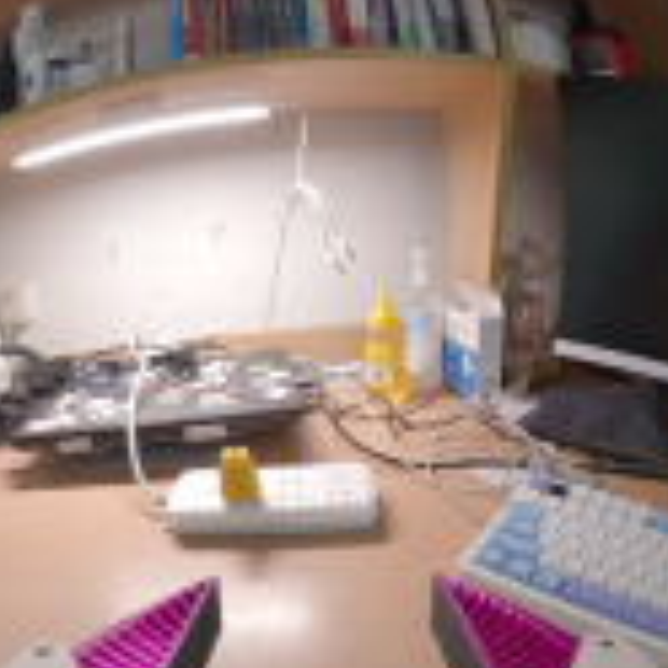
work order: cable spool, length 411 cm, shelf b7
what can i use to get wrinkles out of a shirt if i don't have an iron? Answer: steam from a hot shower
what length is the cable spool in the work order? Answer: 411 cm
So is the surface at (379, 83) further from the camera than 40 centimetres, would you say? Yes or no? Answer: yes
Compare the depth of the surface at (282, 471) and the surface at (18, 131). Which is farther? Answer: the surface at (18, 131)
Tell me by how much the surface at (433, 498) is farther from the camera than the smooth wooden desk at (304, 611). Don't use digits. Answer: thirteen centimetres
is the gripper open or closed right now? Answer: it's open
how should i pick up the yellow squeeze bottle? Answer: grip it gently around the body and keep it upright
Which is nearer to us in this shot, the surface at (449, 29) or the surface at (8, 546)? Answer: the surface at (8, 546)
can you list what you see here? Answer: power strip, keyboard, laptop with stickers, bottles, cables, books, a monitor, a light
